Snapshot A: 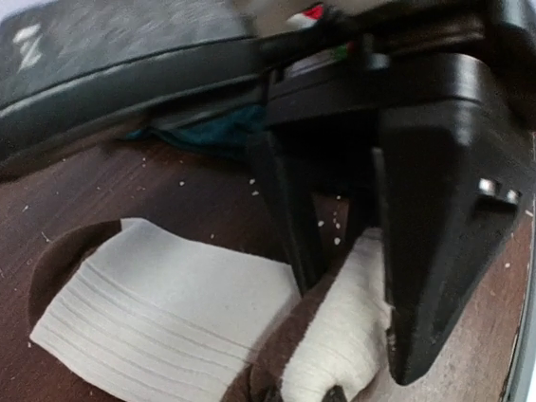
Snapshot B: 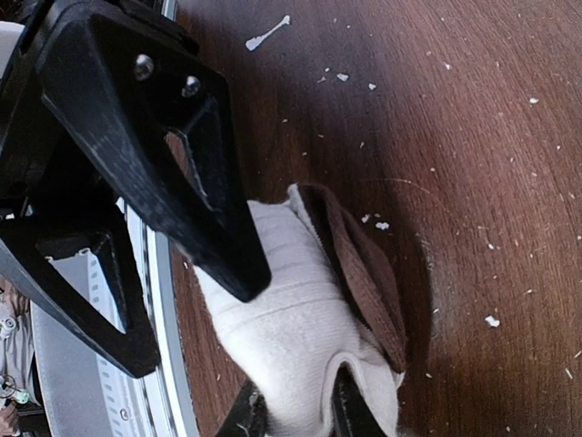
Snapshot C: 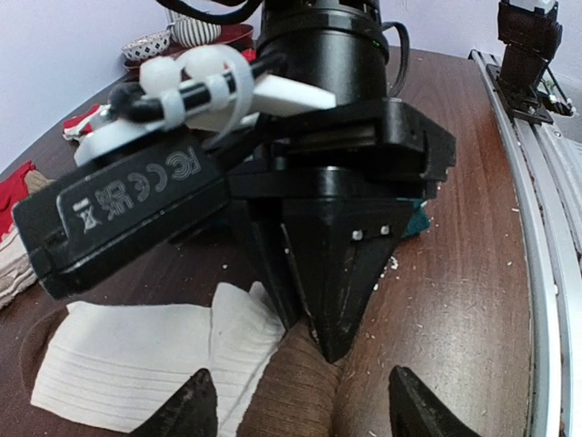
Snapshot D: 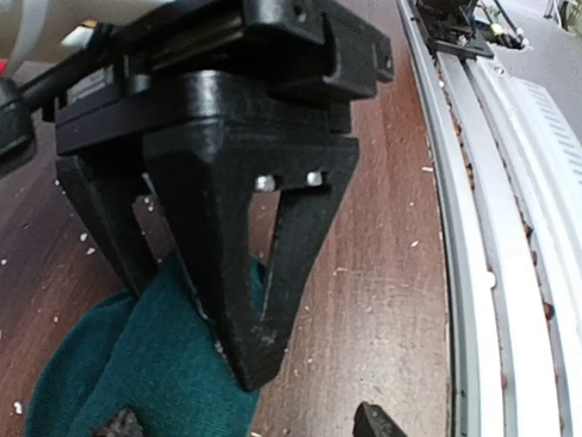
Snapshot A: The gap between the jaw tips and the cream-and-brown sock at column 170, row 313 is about 7 cm.
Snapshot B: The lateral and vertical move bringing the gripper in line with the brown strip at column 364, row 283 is 2 cm to the right and 4 cm up.
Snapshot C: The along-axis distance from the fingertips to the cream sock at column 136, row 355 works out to 4 cm.
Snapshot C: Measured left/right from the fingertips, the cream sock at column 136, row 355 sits 10 cm to the left.
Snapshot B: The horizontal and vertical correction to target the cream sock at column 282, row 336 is 0 cm to the left and 3 cm up.
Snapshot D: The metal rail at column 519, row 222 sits 18 cm from the gripper's fingertips.
